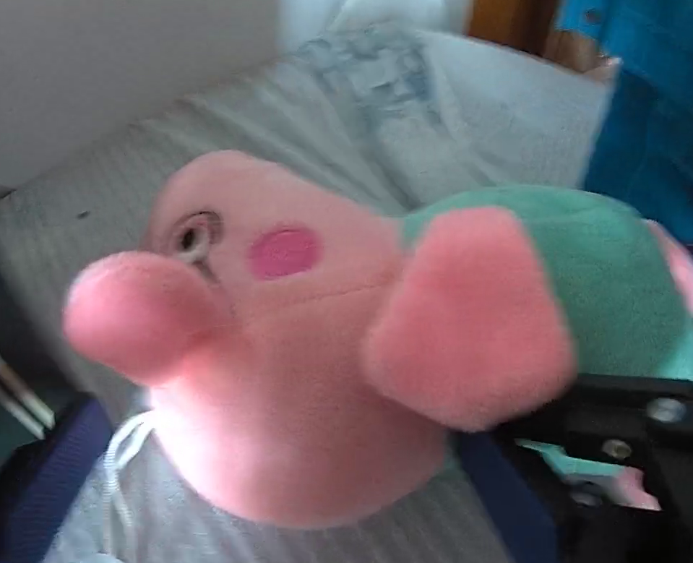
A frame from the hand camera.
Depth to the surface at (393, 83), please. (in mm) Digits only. 266
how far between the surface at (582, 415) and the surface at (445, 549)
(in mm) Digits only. 66
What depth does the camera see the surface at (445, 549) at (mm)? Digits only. 119
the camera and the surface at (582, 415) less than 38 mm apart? nope
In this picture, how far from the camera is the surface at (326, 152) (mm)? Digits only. 212
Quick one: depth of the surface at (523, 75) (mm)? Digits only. 365
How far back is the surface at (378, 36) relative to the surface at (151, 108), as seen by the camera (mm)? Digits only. 99
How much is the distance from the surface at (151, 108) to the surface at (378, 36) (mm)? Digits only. 209
